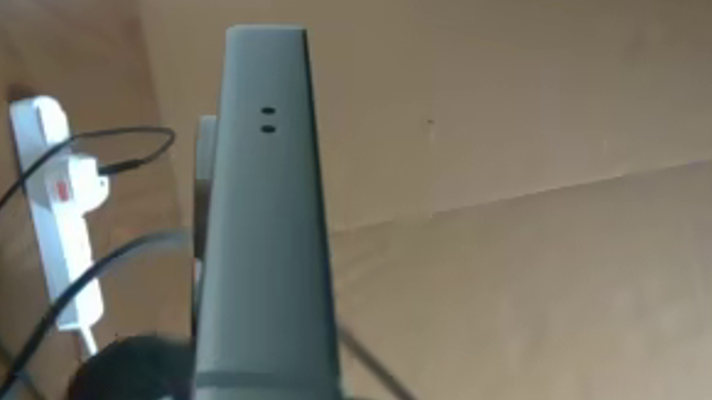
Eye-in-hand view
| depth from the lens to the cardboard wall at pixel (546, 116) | 1017mm |
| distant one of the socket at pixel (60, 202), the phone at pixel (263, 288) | The socket |
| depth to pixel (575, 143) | 1015mm |
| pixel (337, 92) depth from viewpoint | 1044mm |
